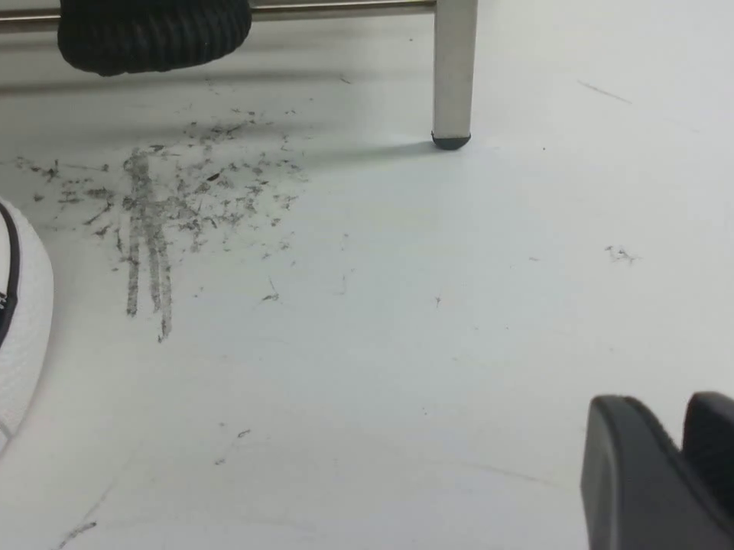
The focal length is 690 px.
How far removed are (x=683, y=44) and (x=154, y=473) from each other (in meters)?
0.43

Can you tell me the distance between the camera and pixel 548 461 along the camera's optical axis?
260mm

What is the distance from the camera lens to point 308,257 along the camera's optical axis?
34.3 cm

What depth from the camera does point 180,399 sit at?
286mm

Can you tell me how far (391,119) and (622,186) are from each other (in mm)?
142

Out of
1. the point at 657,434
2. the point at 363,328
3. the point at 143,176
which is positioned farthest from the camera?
the point at 143,176

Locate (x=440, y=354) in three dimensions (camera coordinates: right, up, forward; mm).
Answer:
(32, -34, 298)

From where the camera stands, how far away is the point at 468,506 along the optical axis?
0.25 meters

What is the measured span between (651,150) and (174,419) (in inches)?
11.62

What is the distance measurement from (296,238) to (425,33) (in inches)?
9.11

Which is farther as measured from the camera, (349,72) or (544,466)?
(349,72)

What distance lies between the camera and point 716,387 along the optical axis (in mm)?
280

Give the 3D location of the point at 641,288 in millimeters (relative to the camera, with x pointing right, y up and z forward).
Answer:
(127, -6, 320)

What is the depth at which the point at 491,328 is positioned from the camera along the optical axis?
30.7 cm

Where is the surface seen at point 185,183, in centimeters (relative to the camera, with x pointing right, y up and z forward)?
(-10.1, 5.1, 38.8)

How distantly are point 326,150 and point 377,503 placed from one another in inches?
8.72

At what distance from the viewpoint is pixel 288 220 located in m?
0.36

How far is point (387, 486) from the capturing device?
0.836 ft

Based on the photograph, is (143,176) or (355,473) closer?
(355,473)

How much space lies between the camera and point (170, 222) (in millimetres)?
365

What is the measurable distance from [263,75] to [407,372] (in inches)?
10.42

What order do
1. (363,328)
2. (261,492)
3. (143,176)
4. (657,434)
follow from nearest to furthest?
(657,434)
(261,492)
(363,328)
(143,176)

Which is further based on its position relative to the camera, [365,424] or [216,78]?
[216,78]
